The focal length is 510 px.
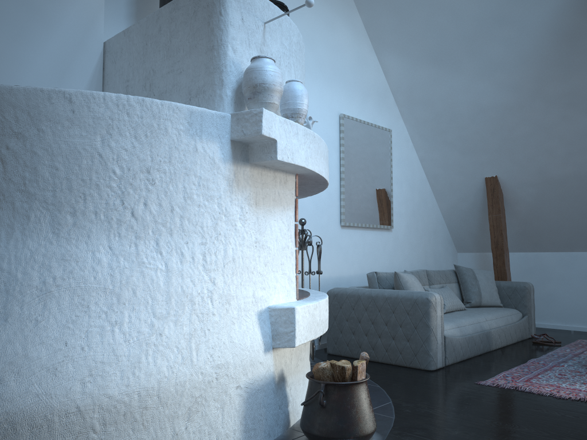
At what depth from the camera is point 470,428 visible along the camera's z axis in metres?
2.67

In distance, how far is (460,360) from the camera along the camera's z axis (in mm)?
4337

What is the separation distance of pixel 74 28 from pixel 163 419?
246cm

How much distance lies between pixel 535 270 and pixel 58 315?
20.0 ft

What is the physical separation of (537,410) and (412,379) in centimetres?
94

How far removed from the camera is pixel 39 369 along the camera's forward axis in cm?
173

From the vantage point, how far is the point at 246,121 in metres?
2.40

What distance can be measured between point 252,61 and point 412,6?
140 inches

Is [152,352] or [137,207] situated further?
[137,207]

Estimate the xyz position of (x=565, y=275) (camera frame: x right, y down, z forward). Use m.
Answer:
(3.35, 0.69, 6.27)

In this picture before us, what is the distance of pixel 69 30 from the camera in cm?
314

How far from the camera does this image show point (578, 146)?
5.38 m

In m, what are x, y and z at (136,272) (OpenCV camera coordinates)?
(-0.64, 0.22, 2.07)

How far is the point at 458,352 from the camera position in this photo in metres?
4.30

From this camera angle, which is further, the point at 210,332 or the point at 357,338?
the point at 357,338

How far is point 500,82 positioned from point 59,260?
16.1 feet

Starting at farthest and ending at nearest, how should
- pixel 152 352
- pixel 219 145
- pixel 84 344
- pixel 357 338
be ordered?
pixel 357 338 → pixel 219 145 → pixel 152 352 → pixel 84 344

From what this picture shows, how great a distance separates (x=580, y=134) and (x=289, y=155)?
13.5ft

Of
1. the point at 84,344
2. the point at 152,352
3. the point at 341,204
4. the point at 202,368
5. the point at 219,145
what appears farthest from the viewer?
the point at 341,204

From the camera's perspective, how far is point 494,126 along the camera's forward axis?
18.8 feet

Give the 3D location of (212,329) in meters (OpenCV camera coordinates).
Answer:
(-0.36, 0.48, 2.24)

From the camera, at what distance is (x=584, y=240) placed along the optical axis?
6038mm

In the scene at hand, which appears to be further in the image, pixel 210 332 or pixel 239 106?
pixel 239 106
